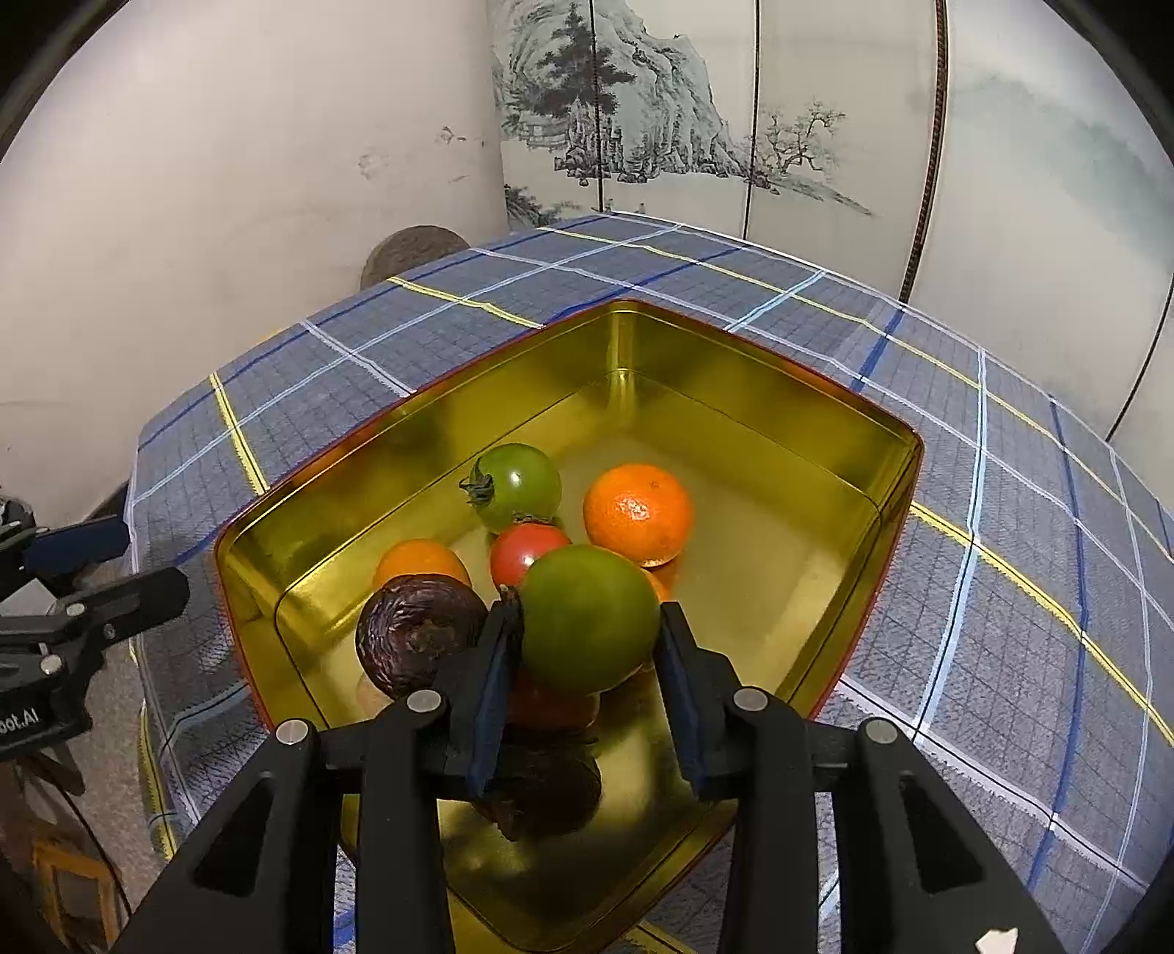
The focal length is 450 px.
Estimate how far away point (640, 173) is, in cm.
103.0
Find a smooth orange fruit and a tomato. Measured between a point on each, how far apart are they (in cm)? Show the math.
Smooth orange fruit: pixel (637, 511), depth ≈ 15.4 cm
Tomato: pixel (511, 485), depth ≈ 16.3 cm
Offset in the image plane ≈ 4.6 cm
Depth offset = 16.3 - 15.4 = 0.9 cm
Total distance = √(offset in the image plane² + depth offset²) = √(4.6² + 0.9²) = 4.7 cm
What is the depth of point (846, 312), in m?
0.345
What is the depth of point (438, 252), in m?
1.388
